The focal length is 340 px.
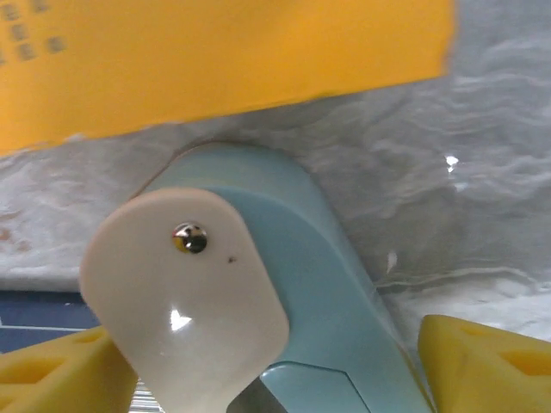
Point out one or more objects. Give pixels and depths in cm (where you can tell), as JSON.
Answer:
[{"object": "navy cover", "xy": [34, 310], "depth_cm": 11.6}, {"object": "pale mint pencil case", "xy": [301, 249]}]

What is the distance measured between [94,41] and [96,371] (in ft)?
0.22

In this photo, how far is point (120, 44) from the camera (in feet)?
0.21

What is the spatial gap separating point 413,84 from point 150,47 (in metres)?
0.06

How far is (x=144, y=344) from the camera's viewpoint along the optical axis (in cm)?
6.3

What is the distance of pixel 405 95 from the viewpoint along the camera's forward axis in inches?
3.27

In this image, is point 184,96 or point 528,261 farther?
point 528,261

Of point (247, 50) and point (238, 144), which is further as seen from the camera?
point (238, 144)

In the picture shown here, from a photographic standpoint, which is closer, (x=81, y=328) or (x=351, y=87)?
(x=351, y=87)

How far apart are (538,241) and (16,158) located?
0.15 m

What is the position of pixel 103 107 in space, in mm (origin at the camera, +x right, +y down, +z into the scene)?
(-36, -20, 69)

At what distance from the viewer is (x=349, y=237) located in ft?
0.33

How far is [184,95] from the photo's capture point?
6.7cm

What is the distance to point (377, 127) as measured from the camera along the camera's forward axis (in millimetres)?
87

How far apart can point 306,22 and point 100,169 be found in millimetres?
72

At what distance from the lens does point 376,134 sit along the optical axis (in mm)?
87

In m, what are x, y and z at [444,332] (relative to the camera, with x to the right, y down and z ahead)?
(0.040, 0.030, 0.080)

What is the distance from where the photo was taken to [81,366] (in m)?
0.07
